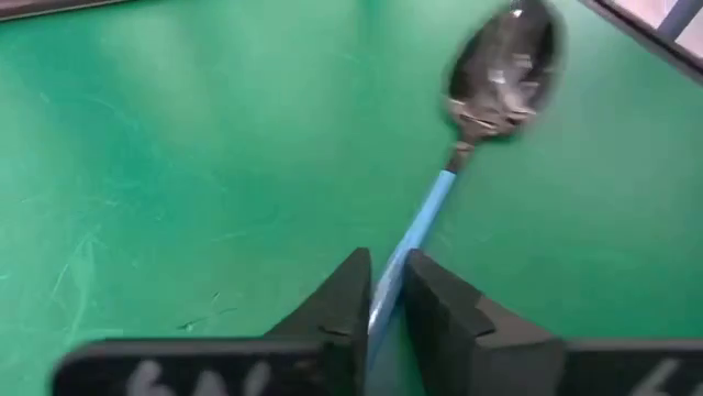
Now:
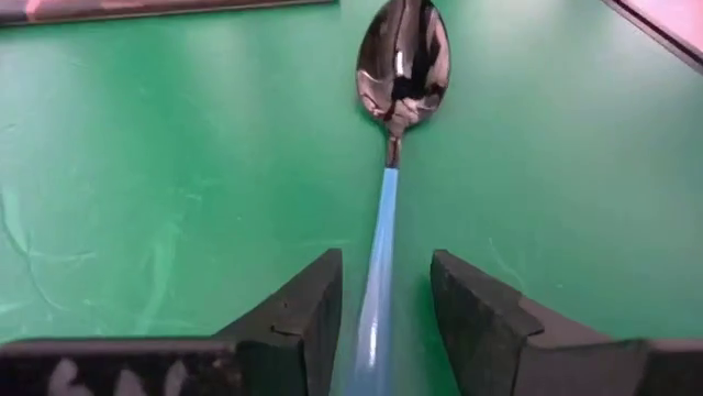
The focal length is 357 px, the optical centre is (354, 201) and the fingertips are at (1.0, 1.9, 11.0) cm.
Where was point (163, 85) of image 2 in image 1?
[68, 86]
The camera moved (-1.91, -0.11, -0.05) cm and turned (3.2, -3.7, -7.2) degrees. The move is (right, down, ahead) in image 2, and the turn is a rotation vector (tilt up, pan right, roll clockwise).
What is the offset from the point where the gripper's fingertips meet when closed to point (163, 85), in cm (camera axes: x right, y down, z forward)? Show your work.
Match in image 1: (68, 86)
Lens distortion: small
Without the rotation = (68, 86) rotated by (-3.2, 3.7, 7.2) degrees = (123, 81)
Shift in x = 123 - 163 = -40 px
Pixels from centre = 123 - 354 = -231 px
Depth = (focal length · move right - pixels from centre · move ahead) / shift = (357 · (-1.91) - (-231) · (-0.05)) / (-40) = (-681.87 - 11.55) / (-40) = -693.42 / (-40) = 17.3 cm
Right of the camera = (x - centre x) · depth / focal length = (163 - 354) · 17.3 / 357 = -9.3 cm
Down from the camera = (y - centre y) · depth / focal length = (85 - 201) · 17.3 / 357 = -5.6 cm
Offset = (right, down, depth) - fingertips = (-9.3, -5.6, 17.3) - (1.0, 1.9, 11.0) = (-10.3, -7.5, 6.3) cm
Between the fingers? no
